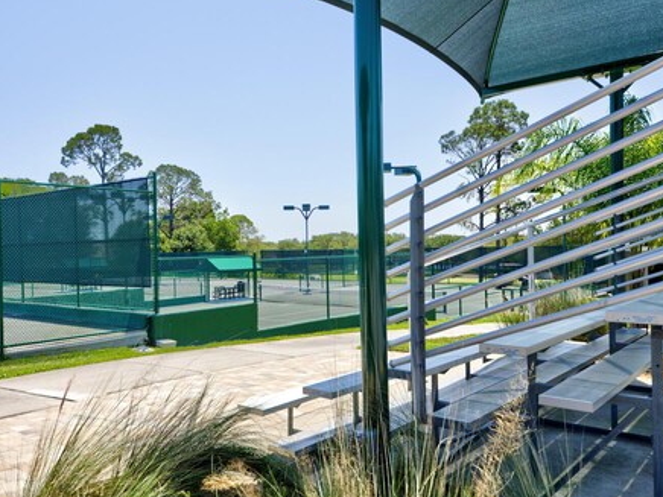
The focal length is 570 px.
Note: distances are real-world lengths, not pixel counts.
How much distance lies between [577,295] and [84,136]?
61.3 meters

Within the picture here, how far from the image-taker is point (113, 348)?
942cm

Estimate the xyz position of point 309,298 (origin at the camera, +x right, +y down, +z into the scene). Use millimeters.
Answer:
(-898, 1993, 22734)

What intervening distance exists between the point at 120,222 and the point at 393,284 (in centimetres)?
2044

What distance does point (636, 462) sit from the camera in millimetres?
4032

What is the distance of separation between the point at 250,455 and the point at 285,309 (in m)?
16.9

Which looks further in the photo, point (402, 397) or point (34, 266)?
point (34, 266)

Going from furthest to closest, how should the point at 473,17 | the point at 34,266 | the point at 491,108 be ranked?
1. the point at 491,108
2. the point at 34,266
3. the point at 473,17

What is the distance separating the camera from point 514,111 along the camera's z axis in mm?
41282

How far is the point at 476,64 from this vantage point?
23.3 ft

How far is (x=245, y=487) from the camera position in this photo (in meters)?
2.49

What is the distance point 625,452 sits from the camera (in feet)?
14.0

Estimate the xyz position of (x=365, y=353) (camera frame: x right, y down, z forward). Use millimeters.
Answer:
(175, 544, 2979)

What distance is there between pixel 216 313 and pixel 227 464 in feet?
29.3

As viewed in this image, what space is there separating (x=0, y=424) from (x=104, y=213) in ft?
19.8

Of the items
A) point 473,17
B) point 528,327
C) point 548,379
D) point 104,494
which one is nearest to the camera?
point 104,494

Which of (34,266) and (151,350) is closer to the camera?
(151,350)

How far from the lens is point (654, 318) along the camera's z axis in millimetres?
2649

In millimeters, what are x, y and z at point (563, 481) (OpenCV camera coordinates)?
(1448, 1455, 3650)

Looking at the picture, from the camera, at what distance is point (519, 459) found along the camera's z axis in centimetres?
252

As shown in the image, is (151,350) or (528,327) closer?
(528,327)

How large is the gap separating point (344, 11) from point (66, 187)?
6.54m

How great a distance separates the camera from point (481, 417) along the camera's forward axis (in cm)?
298
